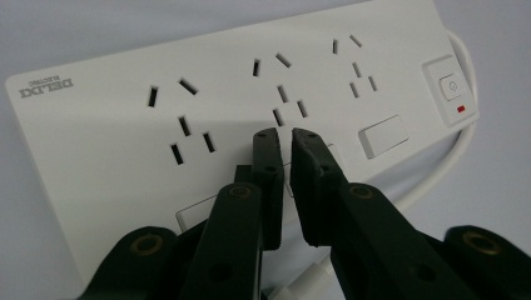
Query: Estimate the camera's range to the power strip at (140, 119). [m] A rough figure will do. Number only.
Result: 0.10
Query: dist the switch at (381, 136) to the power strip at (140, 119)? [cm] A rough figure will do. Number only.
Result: 11
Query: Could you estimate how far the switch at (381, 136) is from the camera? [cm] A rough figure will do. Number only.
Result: 13
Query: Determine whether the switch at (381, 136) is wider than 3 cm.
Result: no
